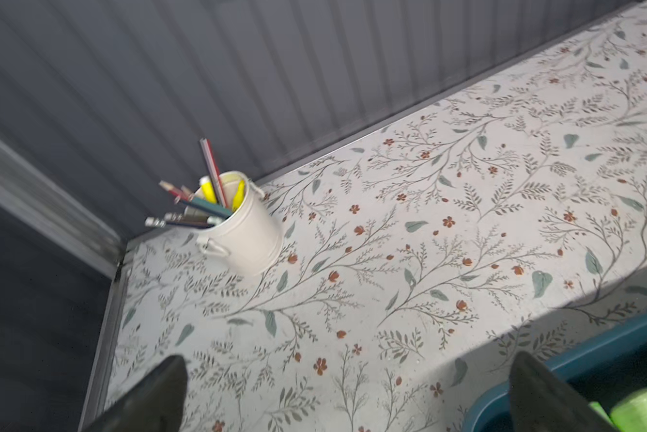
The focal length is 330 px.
The forward offset of the dark teal storage box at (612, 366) from the gripper's fingertips along the gripper's pointing direction is 12.2 cm.
The TCP must translate sideways to align with the dark teal storage box, by 23.0 cm right.
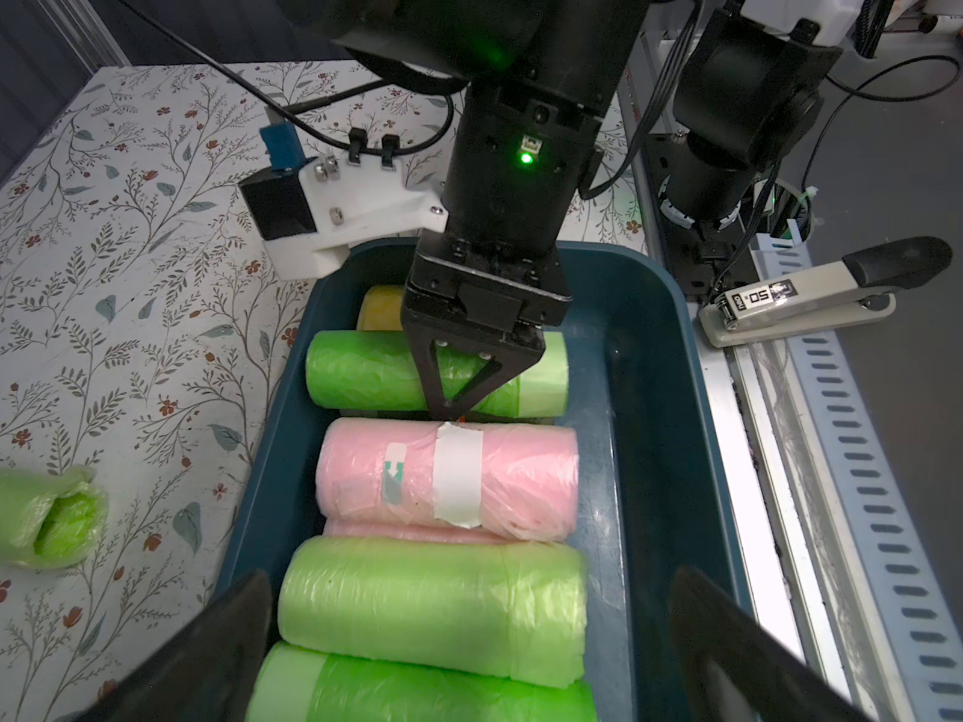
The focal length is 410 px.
The forward offset of the green roll at (30, 520) from the gripper's fingertips along the gripper's pointing direction is 11.2 cm.
The TCP must translate sideways to align with the green roll at (30, 520), by 25.9 cm left.
